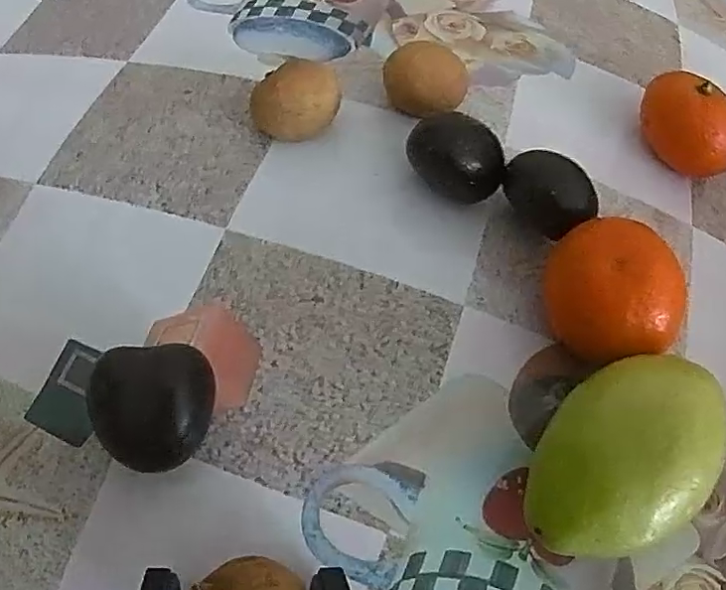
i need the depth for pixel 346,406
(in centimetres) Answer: 14.2
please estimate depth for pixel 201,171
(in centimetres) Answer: 17.4
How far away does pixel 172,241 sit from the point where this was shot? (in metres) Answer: 0.162
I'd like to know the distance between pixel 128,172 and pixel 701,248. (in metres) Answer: 0.180
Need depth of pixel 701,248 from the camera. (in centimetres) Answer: 17.6
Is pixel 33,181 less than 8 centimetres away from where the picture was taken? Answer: no
